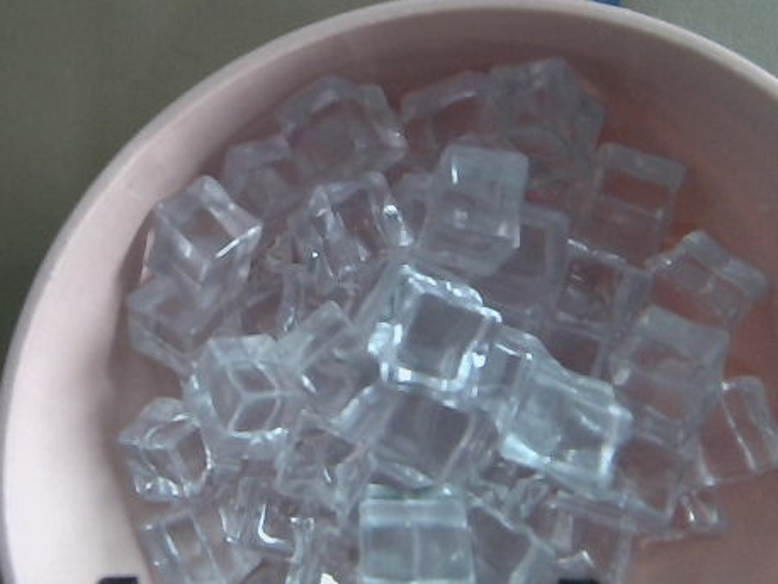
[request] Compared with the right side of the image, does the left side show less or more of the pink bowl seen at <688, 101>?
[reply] less
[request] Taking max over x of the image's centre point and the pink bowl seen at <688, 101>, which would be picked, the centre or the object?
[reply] the object
